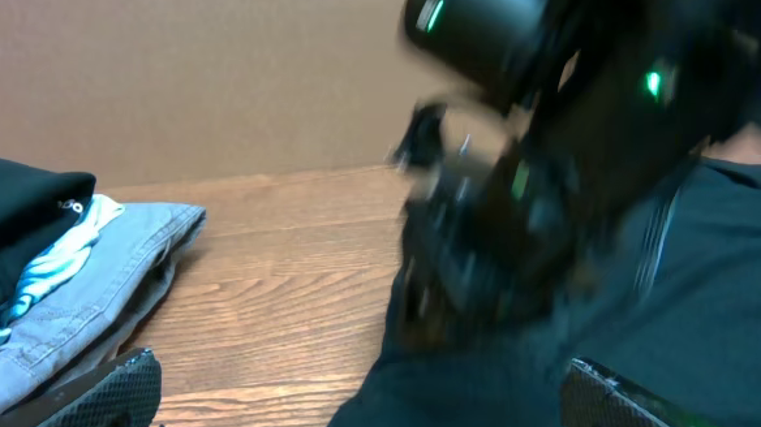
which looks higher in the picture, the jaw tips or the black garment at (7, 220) The black garment at (7, 220).
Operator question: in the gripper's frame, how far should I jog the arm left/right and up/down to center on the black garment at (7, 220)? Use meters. 0.242 m left and 0.051 m down.
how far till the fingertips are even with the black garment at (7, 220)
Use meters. 0.185 m.
